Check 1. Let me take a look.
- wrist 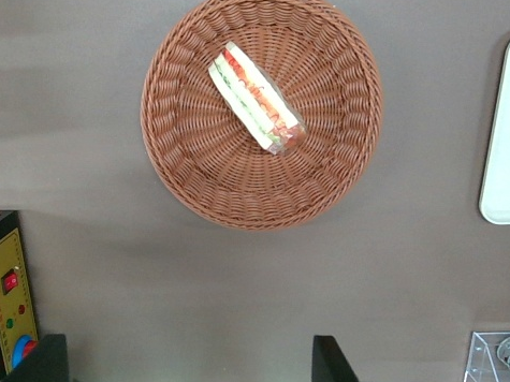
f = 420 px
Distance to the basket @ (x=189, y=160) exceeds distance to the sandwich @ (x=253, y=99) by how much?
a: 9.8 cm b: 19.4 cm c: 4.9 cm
a: 9.8 cm
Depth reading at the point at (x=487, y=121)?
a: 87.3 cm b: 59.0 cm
b: 59.0 cm
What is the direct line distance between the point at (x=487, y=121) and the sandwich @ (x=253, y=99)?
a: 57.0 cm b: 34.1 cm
b: 34.1 cm
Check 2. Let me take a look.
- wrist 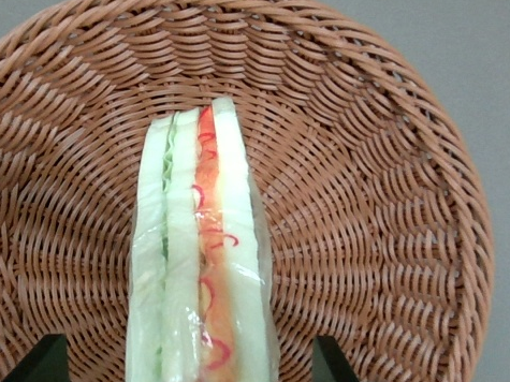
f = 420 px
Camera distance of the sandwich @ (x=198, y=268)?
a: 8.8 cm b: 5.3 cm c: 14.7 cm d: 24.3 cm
c: 14.7 cm
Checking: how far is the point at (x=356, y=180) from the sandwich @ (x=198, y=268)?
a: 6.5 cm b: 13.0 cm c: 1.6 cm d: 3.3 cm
b: 13.0 cm
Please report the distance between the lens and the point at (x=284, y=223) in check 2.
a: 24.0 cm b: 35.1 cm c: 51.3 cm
a: 24.0 cm
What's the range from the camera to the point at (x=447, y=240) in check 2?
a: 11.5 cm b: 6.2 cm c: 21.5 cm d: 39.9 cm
c: 21.5 cm
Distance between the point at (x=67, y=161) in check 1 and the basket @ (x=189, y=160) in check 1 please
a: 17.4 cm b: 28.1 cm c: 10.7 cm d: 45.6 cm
a: 17.4 cm
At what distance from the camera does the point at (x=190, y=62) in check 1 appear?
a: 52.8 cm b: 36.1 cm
a: 52.8 cm
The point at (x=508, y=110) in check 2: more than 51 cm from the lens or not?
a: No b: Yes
a: No
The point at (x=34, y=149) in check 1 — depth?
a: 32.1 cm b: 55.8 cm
b: 55.8 cm
